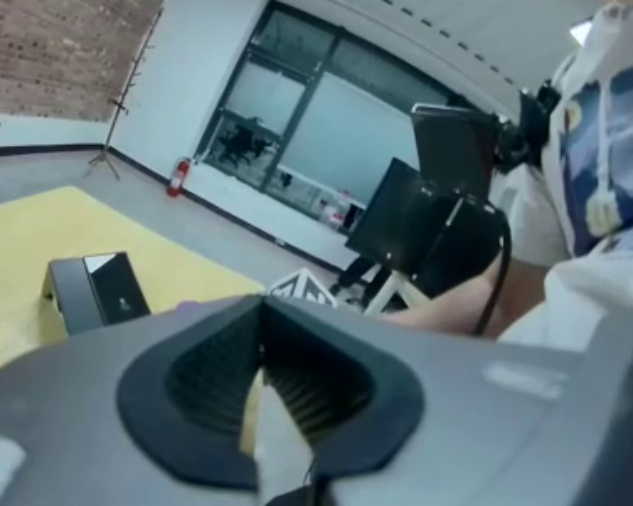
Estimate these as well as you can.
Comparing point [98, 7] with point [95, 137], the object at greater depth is point [95, 137].
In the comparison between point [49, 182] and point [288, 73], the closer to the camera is point [49, 182].
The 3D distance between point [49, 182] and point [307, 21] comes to 301cm.
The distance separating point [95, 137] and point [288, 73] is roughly 231cm.
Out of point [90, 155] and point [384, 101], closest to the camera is point [90, 155].
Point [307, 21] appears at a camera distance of 206cm.
